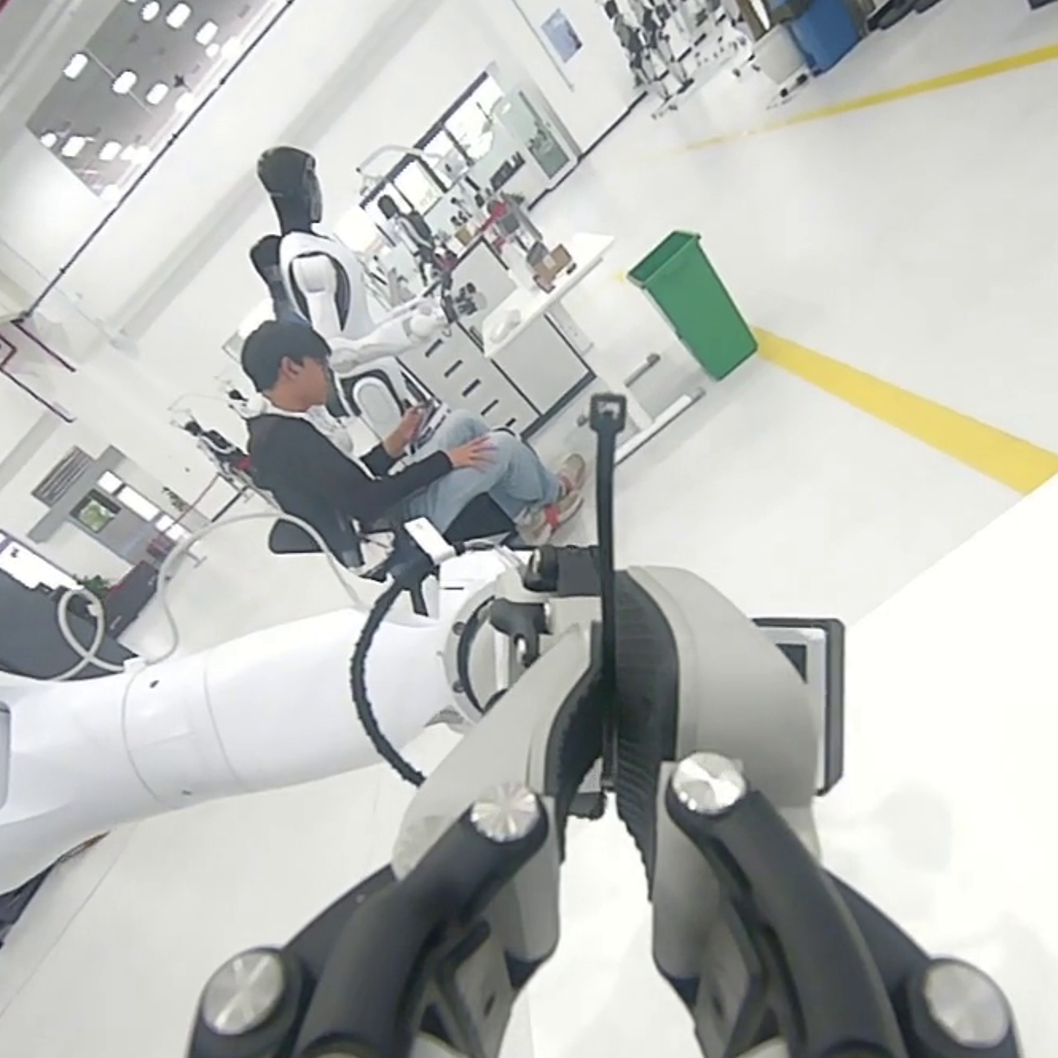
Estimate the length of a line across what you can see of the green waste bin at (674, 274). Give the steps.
True size ≈ 47.9 cm
Edge pixels: (657, 249), (746, 358)
Size in pixels = sqrt((746 - 657)^2 + (358 - 249)^2) = 141 px
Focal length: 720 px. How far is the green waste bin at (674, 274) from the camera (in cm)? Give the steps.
Depth = focal length * true size / size in pixels = 720 * 47.9 / 141 = 244.6 cm
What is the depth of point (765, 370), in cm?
241.5
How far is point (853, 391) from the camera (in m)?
1.983
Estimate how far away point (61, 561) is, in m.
5.395
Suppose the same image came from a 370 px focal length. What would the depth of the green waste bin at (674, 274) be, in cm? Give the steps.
Depth = focal length * true size / size in pixels = 370 * 47.9 / 141 = 125.7 cm
